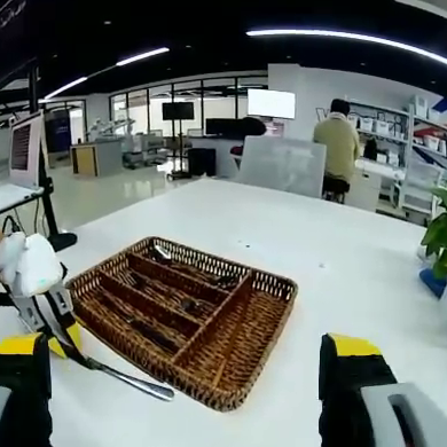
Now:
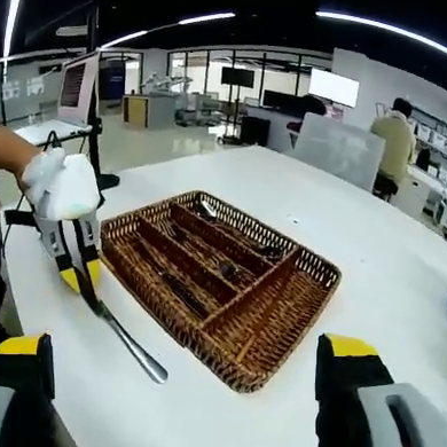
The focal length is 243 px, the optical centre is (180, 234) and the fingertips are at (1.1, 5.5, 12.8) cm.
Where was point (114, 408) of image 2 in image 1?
[112, 445]
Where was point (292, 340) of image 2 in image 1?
[260, 357]
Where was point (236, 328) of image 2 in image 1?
[207, 356]
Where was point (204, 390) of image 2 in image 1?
[187, 416]
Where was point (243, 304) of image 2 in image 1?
[209, 333]
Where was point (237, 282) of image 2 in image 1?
[200, 315]
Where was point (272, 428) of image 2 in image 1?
[259, 437]
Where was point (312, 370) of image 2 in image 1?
[287, 379]
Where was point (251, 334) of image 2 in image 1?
[222, 358]
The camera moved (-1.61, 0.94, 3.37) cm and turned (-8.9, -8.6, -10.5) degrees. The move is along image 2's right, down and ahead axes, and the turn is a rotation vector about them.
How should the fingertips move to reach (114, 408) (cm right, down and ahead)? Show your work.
In image 1: (112, 445)
Lens distortion: too large to triangulate
Depth ≈ 19.5 cm
Right of the camera ≈ -6.8 cm
Down from the camera ≈ 17.8 cm
From the fingertips = (right, down, depth) - fingertips = (-6.8, 17.8, 19.5) - (1.1, 5.5, 12.8) = (-7.9, 12.3, 6.7) cm
Between the fingers? no
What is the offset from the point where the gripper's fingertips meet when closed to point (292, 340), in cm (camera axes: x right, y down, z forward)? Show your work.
In image 1: (260, 357)
Lens distortion: too large to triangulate
Depth ≈ 28.3 cm
Right of the camera ≈ 15.4 cm
Down from the camera ≈ 14.5 cm
From the fingertips = (right, down, depth) - fingertips = (15.4, 14.5, 28.3) - (1.1, 5.5, 12.8) = (14.3, 9.0, 15.5) cm
Between the fingers? no
